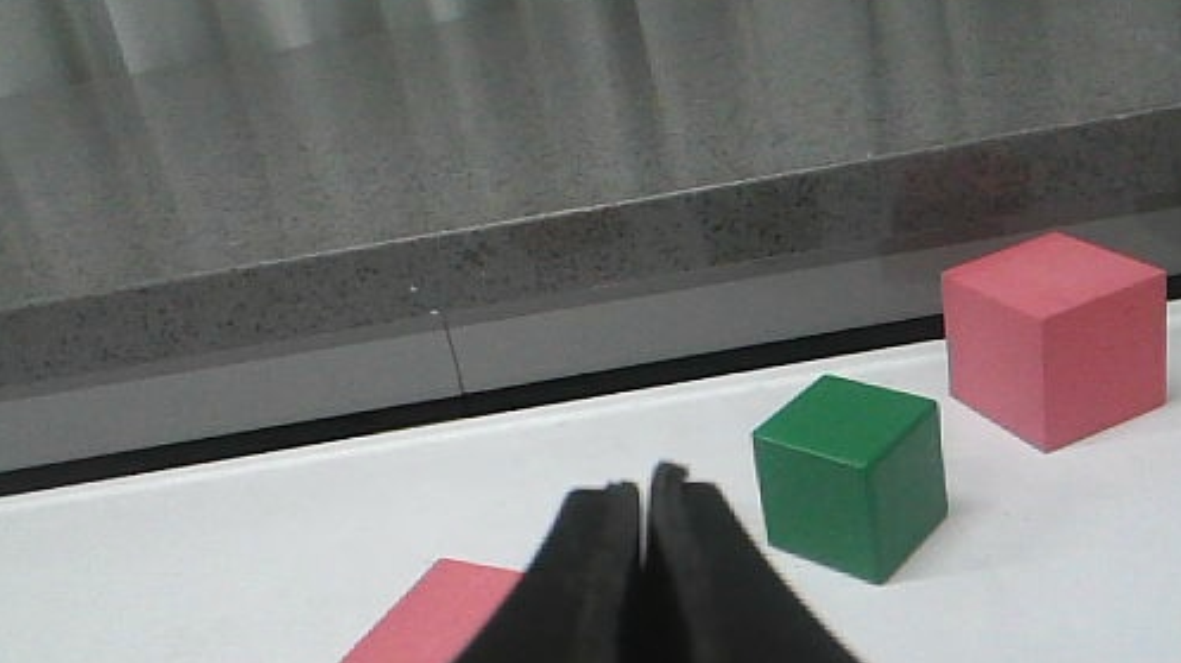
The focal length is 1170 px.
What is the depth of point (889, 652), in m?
0.38
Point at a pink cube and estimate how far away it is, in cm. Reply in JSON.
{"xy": [1053, 319], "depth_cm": 43.6}
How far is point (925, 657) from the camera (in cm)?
37.1
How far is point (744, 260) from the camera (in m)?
0.53
